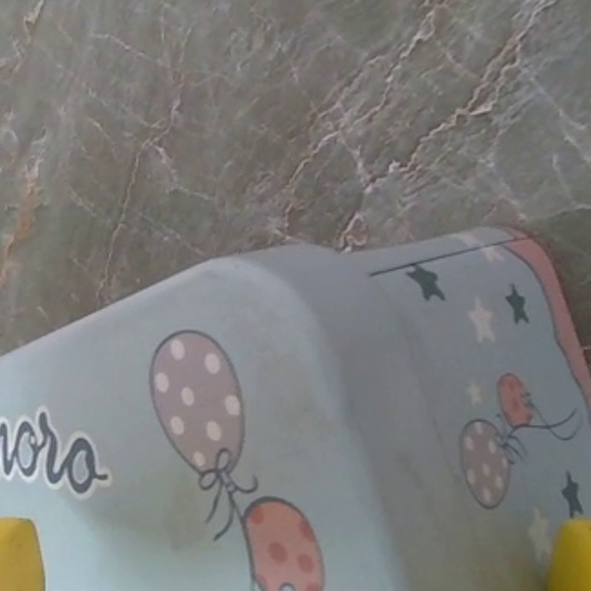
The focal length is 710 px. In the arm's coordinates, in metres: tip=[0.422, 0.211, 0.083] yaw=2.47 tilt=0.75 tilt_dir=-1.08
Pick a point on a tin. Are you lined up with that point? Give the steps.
Tin: at (306, 455)
Where the gripper would land if it went straight down: (295, 552)
Gap right in the image ~ 0.010 m
Gap up in the image ~ 0.021 m
Image right, in the arm's axes = (cos(yaw), sin(yaw)) = (cos(2.47), sin(2.47)) = (-0.783, 0.622)
Image up, in the arm's axes = (-sin(yaw), cos(yaw)) = (-0.622, -0.783)
Move = gap right * image right + gap up * image up = 0.010 * (-0.783, 0.622) + 0.021 * (-0.622, -0.783) = (-0.021, -0.010) m
Goal = tip + move = (0.422, 0.211) + (-0.021, -0.010) = (0.401, 0.201) m
Length of the move = sqrt((-0.021)**2 + (-0.010)**2) = 0.023 m
Lined up (within 0.02 m)? 0.023 >= 0.02, so no
